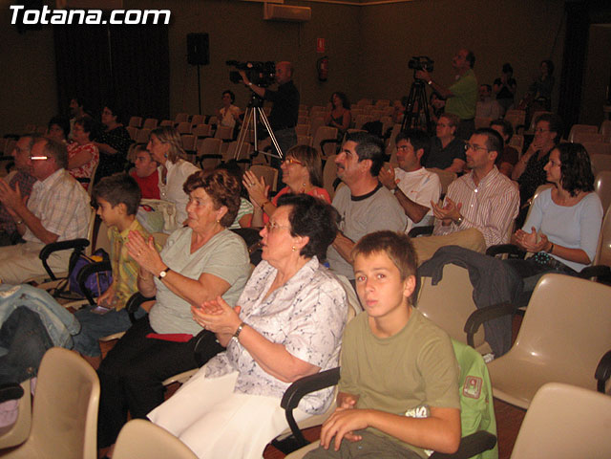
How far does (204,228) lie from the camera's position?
2520 millimetres

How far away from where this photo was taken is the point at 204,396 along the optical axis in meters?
2.01

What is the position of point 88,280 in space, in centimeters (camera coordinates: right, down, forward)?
(-125, 29, 309)

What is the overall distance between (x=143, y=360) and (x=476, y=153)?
95.3 inches

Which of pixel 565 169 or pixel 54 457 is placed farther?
pixel 565 169

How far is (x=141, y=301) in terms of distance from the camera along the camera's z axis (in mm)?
2674

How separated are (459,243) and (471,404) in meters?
1.38

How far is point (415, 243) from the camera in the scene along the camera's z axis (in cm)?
294

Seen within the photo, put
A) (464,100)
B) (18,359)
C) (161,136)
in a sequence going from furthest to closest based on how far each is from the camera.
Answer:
(464,100), (161,136), (18,359)

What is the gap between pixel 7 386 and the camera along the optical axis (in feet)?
6.24

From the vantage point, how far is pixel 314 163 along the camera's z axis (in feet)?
11.8

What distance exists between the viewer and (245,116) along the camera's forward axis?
6883 millimetres

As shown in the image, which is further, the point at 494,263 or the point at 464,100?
the point at 464,100

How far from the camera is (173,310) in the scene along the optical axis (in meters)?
2.45

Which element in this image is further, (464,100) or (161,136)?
(464,100)

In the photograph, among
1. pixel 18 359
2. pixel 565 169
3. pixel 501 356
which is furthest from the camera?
pixel 565 169

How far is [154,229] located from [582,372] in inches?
102

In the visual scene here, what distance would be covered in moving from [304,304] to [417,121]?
7766mm

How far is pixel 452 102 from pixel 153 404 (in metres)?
5.27

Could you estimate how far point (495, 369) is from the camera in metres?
2.43

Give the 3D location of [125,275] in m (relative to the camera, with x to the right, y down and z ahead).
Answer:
(-0.95, 0.24, 2.83)

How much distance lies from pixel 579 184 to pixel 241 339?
2.32 meters

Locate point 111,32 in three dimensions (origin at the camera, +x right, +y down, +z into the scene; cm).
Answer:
(-448, -453, 1241)
